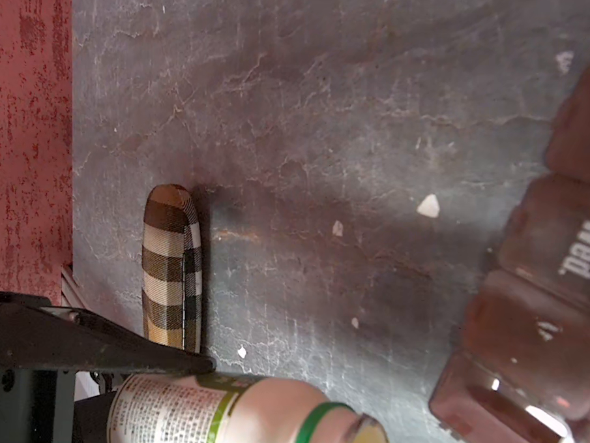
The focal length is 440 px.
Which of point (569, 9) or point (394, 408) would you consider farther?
point (394, 408)

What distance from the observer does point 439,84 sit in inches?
7.33

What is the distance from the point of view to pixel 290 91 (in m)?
0.25

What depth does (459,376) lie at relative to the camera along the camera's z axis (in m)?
0.16

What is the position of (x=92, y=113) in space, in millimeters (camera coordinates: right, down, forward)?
(-232, -115, 483)

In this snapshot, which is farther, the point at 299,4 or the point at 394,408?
the point at 299,4

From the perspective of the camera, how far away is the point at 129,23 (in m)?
0.39

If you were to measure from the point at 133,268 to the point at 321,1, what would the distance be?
29.6 cm

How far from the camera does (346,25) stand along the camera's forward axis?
218 millimetres

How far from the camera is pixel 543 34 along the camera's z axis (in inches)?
6.34

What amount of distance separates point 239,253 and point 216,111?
0.09m

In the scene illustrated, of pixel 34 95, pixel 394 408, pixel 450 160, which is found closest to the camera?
pixel 450 160

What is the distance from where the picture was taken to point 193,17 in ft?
1.03

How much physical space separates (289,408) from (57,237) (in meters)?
0.61

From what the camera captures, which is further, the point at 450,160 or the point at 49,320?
the point at 450,160

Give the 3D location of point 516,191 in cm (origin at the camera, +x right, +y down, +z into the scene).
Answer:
(7.3, -0.8, 16.7)

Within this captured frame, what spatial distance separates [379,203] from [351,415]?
0.331 feet

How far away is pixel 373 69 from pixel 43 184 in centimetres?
55.4

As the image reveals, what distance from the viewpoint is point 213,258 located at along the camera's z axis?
31.1 cm

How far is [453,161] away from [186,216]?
0.18m

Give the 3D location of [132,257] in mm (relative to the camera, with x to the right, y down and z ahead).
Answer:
(-165, 34, 423)

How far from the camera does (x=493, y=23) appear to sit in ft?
0.56

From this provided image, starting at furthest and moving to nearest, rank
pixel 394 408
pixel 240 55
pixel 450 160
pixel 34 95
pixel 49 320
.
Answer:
pixel 34 95, pixel 240 55, pixel 394 408, pixel 450 160, pixel 49 320
